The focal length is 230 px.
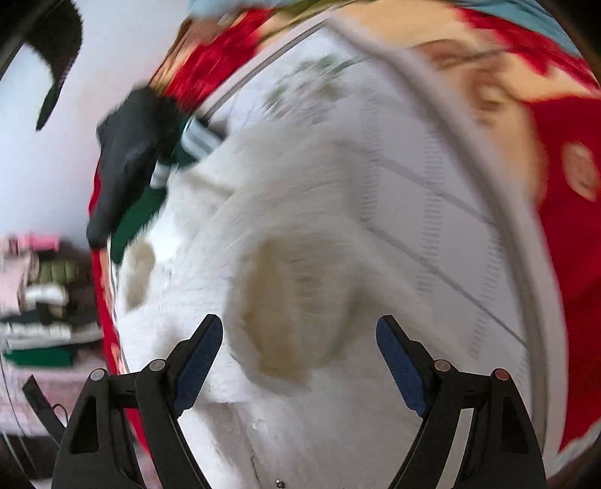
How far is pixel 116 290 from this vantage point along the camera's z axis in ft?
1.002

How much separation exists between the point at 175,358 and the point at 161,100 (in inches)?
14.60

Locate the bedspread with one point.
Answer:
(570,263)

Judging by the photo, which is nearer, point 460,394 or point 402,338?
point 460,394

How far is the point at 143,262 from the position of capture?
26.5 cm

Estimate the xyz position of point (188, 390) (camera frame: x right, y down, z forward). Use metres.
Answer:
(-0.040, 0.048, 0.065)

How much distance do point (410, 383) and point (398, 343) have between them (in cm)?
1.8

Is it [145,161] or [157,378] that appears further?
[145,161]

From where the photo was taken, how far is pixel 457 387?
0.055m

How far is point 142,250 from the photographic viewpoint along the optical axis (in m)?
0.266

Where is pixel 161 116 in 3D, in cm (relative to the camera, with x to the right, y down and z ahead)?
(-20.6, -20.4, 25.3)

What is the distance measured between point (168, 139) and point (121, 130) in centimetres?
9.8

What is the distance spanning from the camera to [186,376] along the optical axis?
0.217ft

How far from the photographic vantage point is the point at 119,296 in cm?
29.4

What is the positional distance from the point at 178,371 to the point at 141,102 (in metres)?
0.374

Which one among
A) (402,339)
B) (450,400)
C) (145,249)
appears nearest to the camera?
(450,400)

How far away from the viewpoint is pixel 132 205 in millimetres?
297

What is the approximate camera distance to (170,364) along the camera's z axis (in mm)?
67
